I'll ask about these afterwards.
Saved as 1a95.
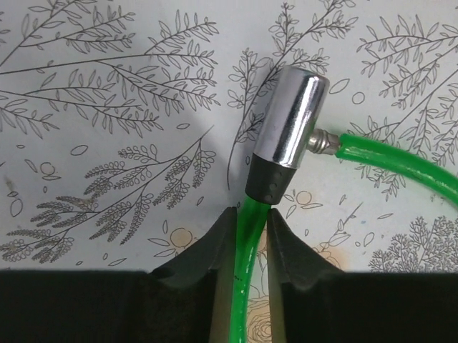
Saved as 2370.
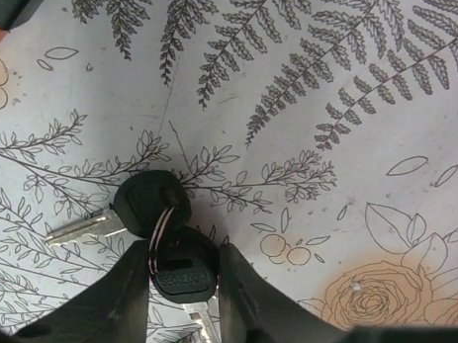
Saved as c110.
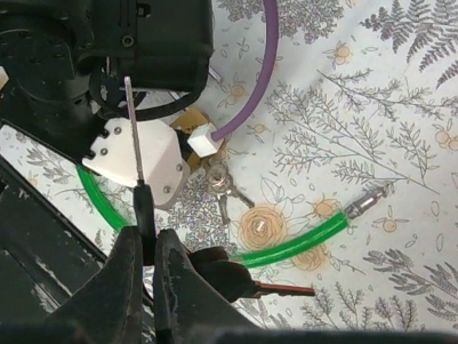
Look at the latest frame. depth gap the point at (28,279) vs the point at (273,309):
0.071 m.
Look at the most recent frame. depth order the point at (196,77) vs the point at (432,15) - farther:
The point at (432,15).
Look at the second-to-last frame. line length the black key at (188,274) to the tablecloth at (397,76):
0.086 m.
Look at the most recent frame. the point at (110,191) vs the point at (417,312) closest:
The point at (417,312).
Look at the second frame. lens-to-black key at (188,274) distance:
0.138 m.
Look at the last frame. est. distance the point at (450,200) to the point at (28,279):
0.382 m.
